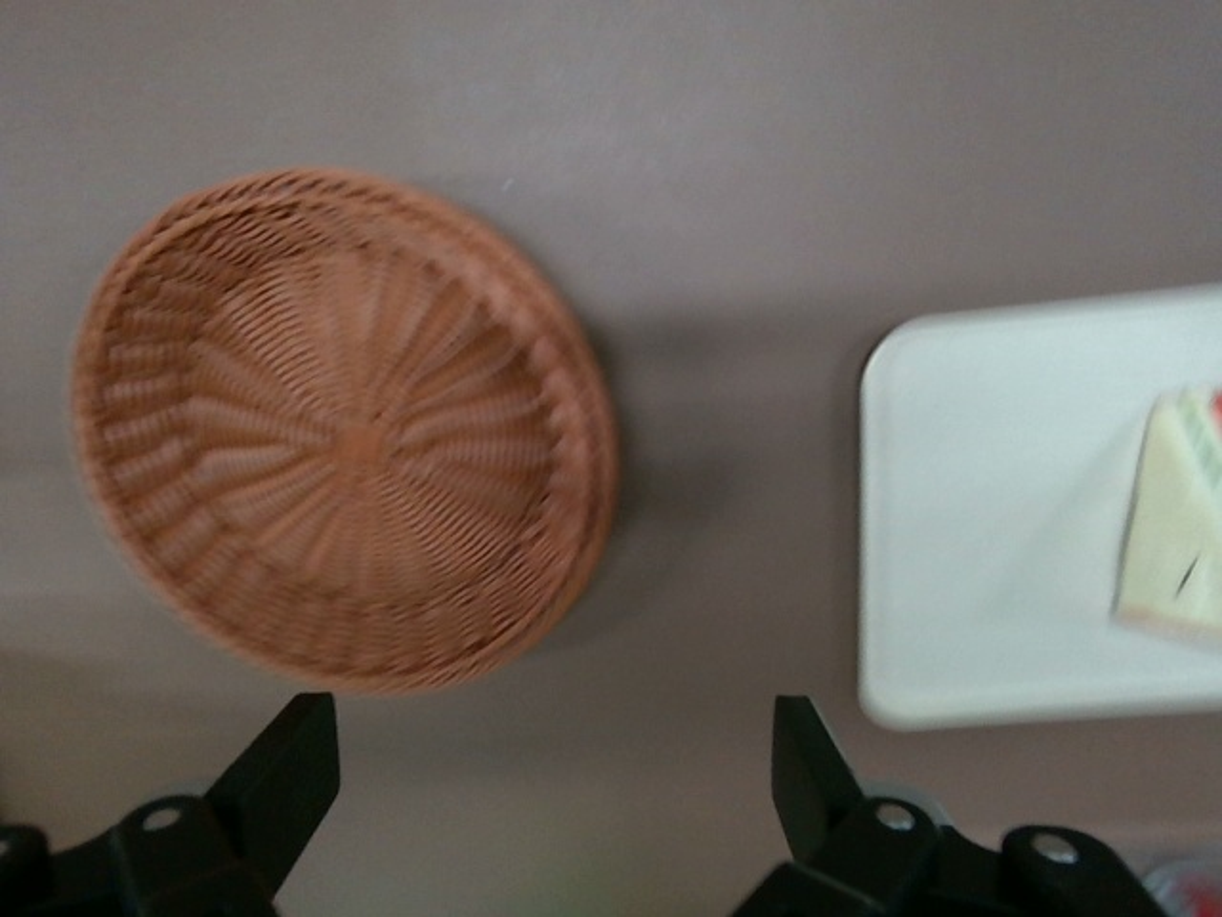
Question: Grasp planning: width of the basket? A rough figure will do.
Answer: Approx. 29 cm

Question: How far away from the viewer does the basket sit? A rough figure will do.
Answer: Approx. 43 cm

